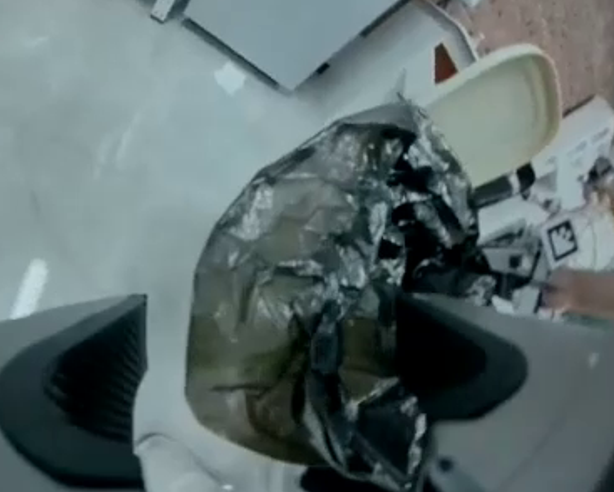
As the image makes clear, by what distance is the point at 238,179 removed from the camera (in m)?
0.682

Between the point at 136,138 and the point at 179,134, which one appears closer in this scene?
the point at 136,138

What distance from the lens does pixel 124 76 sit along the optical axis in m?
0.449

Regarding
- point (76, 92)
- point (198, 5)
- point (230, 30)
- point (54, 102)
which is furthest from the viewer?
point (230, 30)

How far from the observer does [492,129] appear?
3.577ft

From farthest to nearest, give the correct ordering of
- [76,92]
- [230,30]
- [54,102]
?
[230,30], [76,92], [54,102]

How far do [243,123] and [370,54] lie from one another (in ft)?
2.745

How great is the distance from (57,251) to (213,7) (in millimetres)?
852

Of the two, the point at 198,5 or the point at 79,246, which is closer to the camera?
the point at 79,246

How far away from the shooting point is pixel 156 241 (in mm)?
490

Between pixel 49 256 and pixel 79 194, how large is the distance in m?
0.134

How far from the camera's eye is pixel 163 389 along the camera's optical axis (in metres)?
0.456

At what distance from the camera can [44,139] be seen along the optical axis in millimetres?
315

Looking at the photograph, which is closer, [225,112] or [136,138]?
[136,138]

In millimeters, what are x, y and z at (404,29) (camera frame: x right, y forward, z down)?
(506, 888, -986)

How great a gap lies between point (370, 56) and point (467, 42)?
49.3 centimetres

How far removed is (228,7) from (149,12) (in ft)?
0.939

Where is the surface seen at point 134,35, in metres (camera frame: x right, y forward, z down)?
(-0.512, 0.469, -0.602)

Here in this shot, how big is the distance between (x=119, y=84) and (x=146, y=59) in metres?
0.142

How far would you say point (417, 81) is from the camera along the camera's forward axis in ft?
2.673

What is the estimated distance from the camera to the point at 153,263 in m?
0.480

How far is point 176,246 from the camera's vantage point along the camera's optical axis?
52.4 cm

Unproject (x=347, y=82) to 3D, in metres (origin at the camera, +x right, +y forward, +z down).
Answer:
(0.230, 1.117, -0.823)
